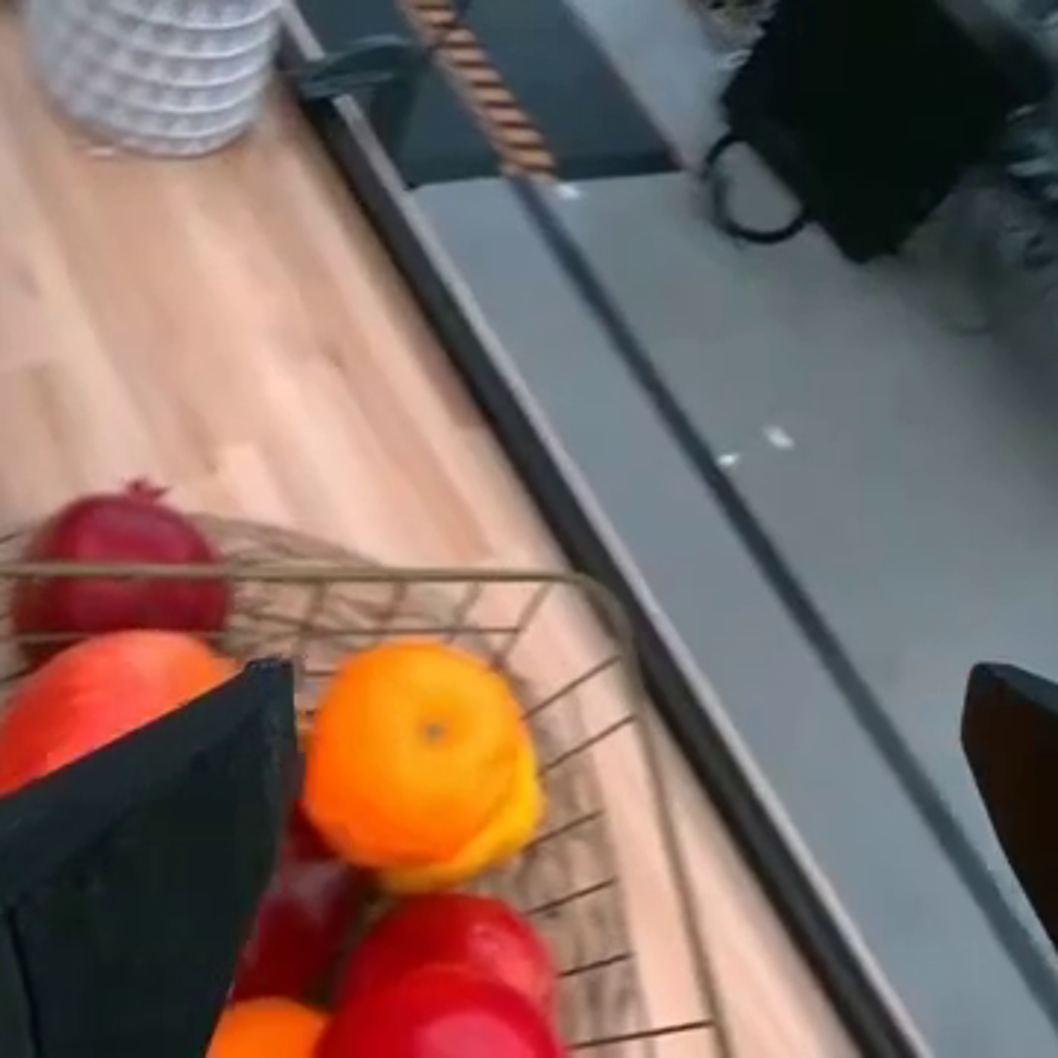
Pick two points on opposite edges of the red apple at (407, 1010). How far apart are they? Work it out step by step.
Actual size ~ 5.9 cm
Edges: (336, 1010), (539, 1010)
Apparent size = 539 - 336 = 203 px
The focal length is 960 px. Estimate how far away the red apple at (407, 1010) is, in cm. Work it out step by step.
Depth = focal length * actual size / apparent size = 960 * 5.9 / 203 = 27.9 cm
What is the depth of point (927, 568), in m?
1.99
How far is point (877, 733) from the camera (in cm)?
170.8
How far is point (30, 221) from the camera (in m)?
0.50
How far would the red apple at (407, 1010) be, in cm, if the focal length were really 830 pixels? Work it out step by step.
Depth = focal length * actual size / apparent size = 830 * 5.9 / 203 = 24.1 cm
